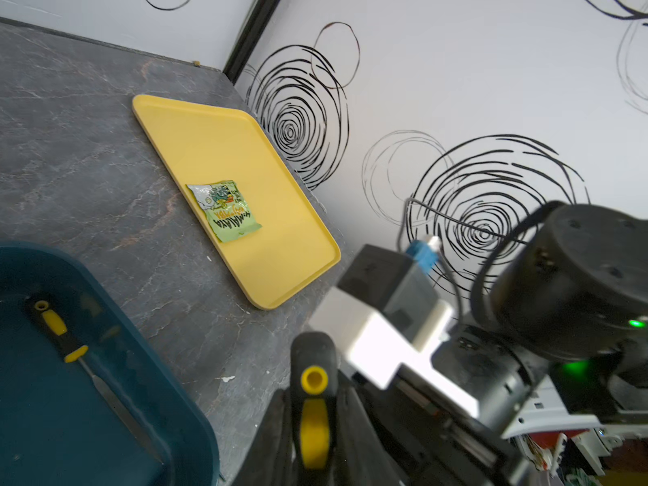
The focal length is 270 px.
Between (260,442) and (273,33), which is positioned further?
(273,33)

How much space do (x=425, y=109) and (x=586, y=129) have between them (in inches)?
10.36

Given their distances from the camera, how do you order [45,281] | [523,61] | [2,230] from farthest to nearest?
[523,61]
[2,230]
[45,281]

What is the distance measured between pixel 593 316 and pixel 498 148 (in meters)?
0.51

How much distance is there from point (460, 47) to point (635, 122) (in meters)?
0.29

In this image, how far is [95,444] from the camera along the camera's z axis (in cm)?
21.0

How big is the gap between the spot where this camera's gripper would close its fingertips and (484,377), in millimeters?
117

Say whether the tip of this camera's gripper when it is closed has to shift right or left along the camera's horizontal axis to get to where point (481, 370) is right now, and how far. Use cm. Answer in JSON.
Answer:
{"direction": "right", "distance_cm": 9.5}

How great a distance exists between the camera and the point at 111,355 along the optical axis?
0.762 feet

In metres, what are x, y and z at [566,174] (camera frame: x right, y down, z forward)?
(0.432, -0.114, 0.506)

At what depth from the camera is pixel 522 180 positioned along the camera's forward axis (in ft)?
1.76

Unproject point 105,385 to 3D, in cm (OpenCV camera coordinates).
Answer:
(-19.3, 11.8, 23.0)

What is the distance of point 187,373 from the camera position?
0.28 meters

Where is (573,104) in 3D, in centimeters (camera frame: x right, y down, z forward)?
(41.5, -21.6, 47.4)

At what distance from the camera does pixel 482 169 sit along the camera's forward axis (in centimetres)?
55.7

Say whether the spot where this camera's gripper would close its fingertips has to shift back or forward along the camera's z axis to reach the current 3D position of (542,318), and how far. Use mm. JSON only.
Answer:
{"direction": "forward", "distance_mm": 47}

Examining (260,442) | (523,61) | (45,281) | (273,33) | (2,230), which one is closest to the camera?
(260,442)

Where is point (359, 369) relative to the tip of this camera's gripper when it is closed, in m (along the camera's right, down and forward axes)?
(0.017, -0.007, 0.006)

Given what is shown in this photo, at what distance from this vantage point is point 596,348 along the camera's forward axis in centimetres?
13.3

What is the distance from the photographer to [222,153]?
49.7 cm

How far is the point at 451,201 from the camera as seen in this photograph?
23.56 inches

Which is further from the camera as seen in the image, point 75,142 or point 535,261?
point 75,142

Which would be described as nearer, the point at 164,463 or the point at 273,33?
the point at 164,463

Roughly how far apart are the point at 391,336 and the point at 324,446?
0.156ft

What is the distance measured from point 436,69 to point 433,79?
0.02 metres

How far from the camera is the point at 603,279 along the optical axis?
0.12 meters

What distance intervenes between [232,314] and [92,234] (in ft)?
0.58
